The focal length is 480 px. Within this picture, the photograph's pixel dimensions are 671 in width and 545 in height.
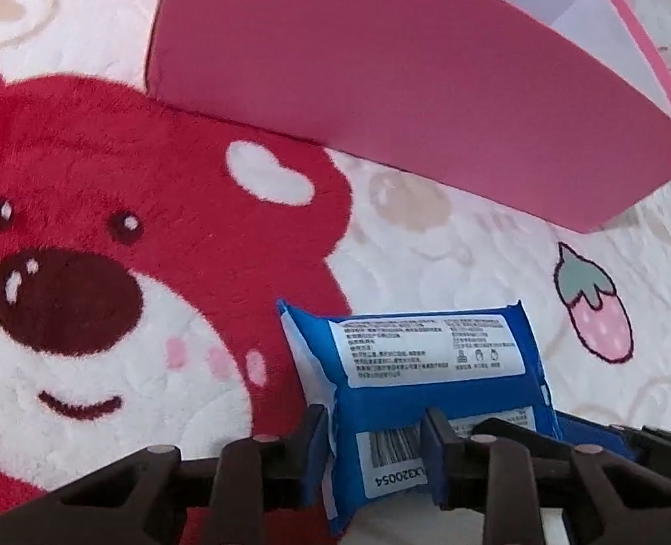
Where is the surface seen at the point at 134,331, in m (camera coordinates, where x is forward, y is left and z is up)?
(0.150, 0.067, -0.019)

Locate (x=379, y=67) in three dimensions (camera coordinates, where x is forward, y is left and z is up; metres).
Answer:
(0.184, -0.017, 0.084)

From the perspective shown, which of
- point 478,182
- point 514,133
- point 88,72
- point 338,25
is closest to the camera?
point 338,25

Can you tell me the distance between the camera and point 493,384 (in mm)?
164

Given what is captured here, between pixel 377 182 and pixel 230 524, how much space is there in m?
0.190

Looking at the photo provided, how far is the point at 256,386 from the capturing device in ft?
0.535

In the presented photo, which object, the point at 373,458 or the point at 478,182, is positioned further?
the point at 478,182

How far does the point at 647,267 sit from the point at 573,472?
0.299 m

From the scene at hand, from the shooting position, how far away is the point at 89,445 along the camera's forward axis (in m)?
0.128

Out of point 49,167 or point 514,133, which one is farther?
point 514,133

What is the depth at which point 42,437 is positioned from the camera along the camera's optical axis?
121 millimetres

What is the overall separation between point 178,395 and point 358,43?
0.143 metres

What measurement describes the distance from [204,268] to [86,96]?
0.098 m

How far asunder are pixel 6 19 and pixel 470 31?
0.735 ft

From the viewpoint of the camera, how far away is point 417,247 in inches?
8.83

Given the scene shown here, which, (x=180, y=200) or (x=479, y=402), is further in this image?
(x=180, y=200)

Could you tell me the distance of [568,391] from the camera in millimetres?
220

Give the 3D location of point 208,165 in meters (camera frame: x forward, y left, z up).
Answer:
(0.195, 0.053, 0.045)

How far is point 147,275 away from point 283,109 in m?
0.097

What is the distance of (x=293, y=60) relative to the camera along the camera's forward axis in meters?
0.182

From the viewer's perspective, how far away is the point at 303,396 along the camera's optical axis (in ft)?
0.553

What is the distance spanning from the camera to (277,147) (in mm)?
218

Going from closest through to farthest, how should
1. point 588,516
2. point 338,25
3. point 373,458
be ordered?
point 588,516
point 373,458
point 338,25
